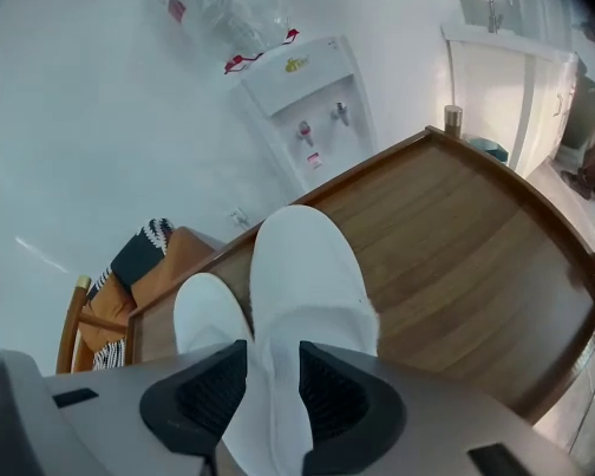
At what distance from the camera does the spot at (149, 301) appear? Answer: Roughly 26.0 centimetres.
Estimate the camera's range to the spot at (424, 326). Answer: Roughly 12.0 centimetres.
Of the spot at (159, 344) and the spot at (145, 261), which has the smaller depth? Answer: The spot at (159, 344).
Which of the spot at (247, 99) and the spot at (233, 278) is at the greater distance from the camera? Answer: The spot at (247, 99).
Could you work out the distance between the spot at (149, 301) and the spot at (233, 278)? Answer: Roughly 21.9 centimetres.
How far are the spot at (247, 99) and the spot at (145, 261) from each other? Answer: Roughly 88.3 centimetres.
